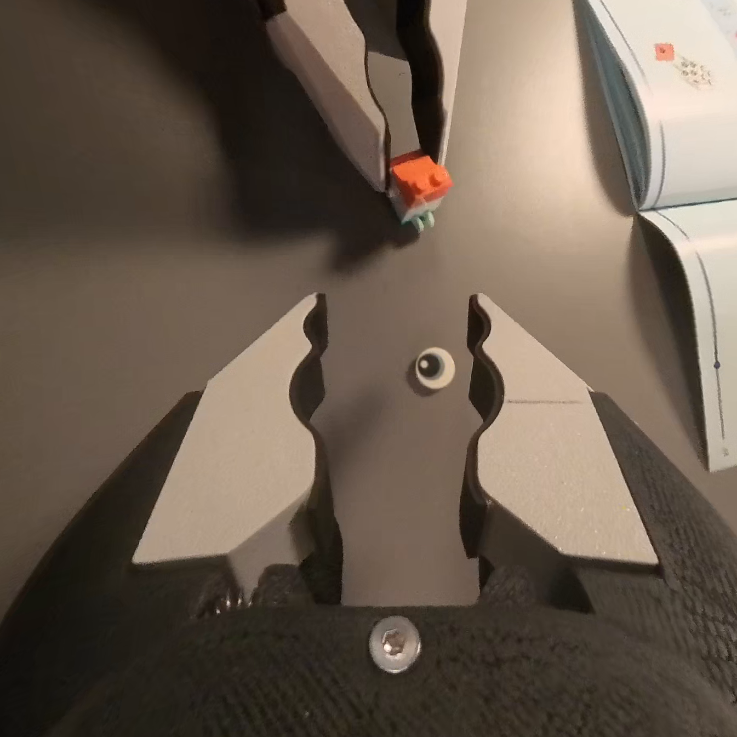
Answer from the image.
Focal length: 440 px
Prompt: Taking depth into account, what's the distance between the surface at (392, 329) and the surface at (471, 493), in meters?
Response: Roughly 0.108 m.

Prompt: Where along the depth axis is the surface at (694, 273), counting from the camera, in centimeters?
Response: About 17.6 cm from the camera.

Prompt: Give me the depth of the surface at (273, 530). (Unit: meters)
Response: I'd estimate 0.070 m.

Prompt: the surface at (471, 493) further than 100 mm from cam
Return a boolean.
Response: false

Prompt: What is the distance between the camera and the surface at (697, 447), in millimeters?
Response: It's roughly 188 mm from the lens.

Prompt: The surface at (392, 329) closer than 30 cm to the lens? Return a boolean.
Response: true

